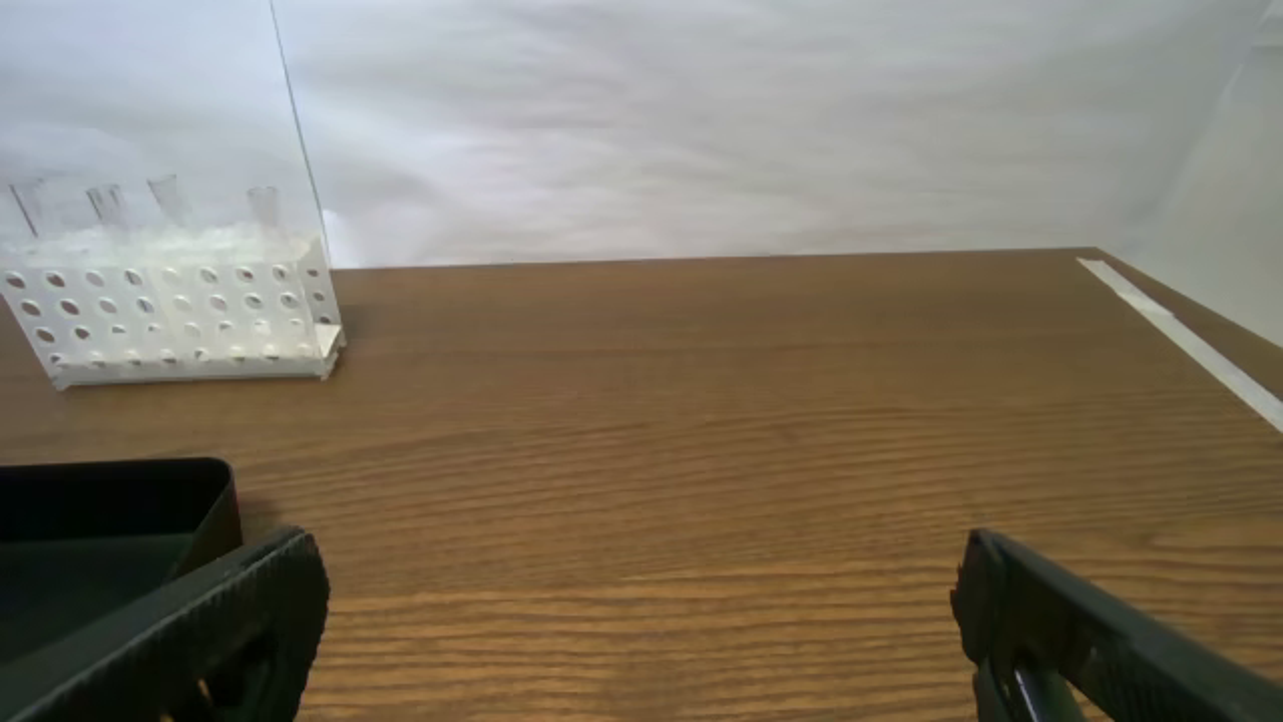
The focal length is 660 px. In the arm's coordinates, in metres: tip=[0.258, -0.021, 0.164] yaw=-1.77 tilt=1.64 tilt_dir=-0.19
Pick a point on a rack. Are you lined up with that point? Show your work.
Rack: pixel (181, 301)
Going straight down, the gripper lands: below the image
Error right in the image: about -0.319 m
Error up in the image: about 0.293 m
Image right, in the arm's axes = (cos(yaw), sin(yaw)) = (cos(-1.77), sin(-1.77)) = (-0.198, -0.980)
Image up, in the arm's axes = (-sin(yaw), cos(yaw)) = (0.980, -0.198)
Move = error right * image right + error up * image up = -0.319 * (-0.198, -0.980) + 0.293 * (0.980, -0.198) = (0.350, 0.255) m
New position = tip + move = (0.258, -0.021) + (0.350, 0.255) = (0.608, 0.234) m
Length of the move = sqrt(0.350^2 + 0.255^2) = 0.433 m
Lined up (within 0.02 m)? 0.433 >= 0.02, so no
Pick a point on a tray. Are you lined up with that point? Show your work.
Tray: pixel (121, 500)
Going straight down, the gripper lands: below the image
Error right in the image: about -0.262 m
Error up in the image: about 0.149 m
Image right, in the arm's axes = (cos(yaw), sin(yaw)) = (cos(-1.77), sin(-1.77)) = (-0.198, -0.980)
Image up, in the arm's axes = (-sin(yaw), cos(yaw)) = (0.980, -0.198)
Move = error right * image right + error up * image up = -0.262 * (-0.198, -0.980) + 0.149 * (0.980, -0.198) = (0.198, 0.227) m
New position = tip + move = (0.258, -0.021) + (0.198, 0.227) = (0.456, 0.206) m
Length of the move = sqrt(0.198^2 + 0.227^2) = 0.301 m
Lined up (within 0.02 m)? 0.301 >= 0.02, so no
